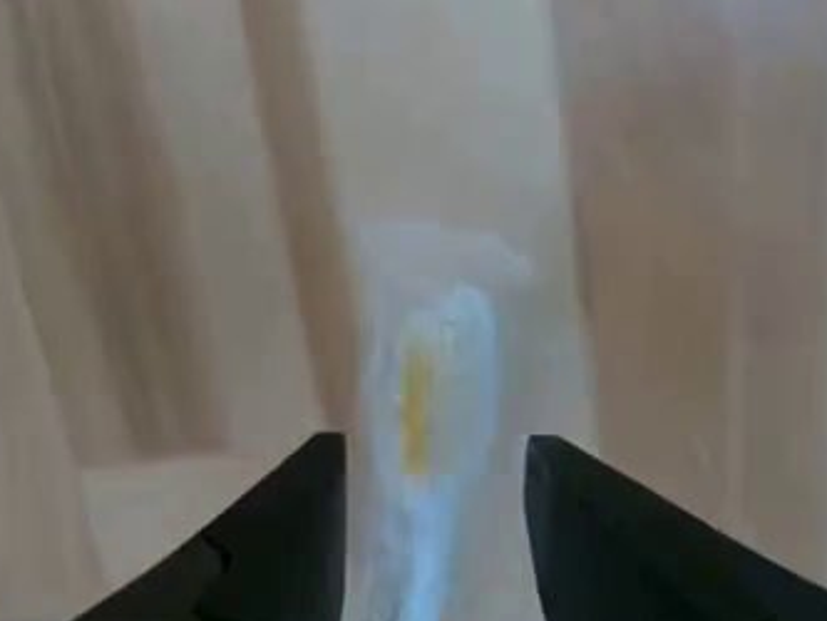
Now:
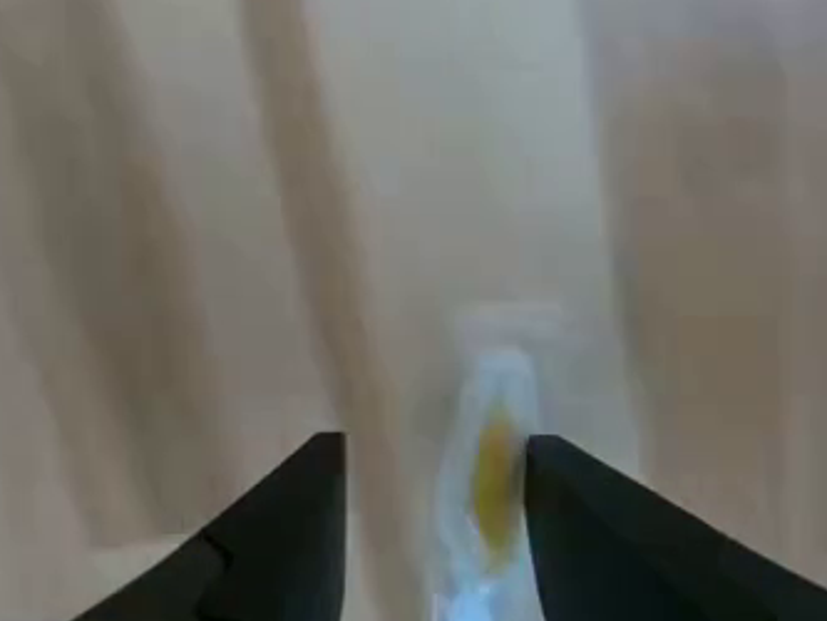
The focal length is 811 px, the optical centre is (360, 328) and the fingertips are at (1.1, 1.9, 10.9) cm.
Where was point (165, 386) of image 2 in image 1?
[148, 313]
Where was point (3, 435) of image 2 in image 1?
out of view
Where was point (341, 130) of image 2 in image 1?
[321, 80]
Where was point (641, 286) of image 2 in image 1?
[595, 237]
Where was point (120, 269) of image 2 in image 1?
[112, 206]
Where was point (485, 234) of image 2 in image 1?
[448, 174]
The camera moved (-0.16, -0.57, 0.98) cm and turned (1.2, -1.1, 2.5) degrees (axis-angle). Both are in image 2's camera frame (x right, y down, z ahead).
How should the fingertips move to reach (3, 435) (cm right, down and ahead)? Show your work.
In image 1: out of view, so can't triangulate
Depth ≈ 12.7 cm
Right of the camera = (x - centre x) · depth / focal length = (3 - 360) · 12.7 / 811 = -5.6 cm
Down from the camera = (y - centre y) · depth / focal length = (435 - 328) · 12.7 / 811 = 1.7 cm
From the fingertips = (right, down, depth) - fingertips = (-5.6, 1.7, 12.7) - (1.1, 1.9, 10.9) = (-6.7, -0.2, 1.8) cm
If I closed now, would that point be between the fingertips? no
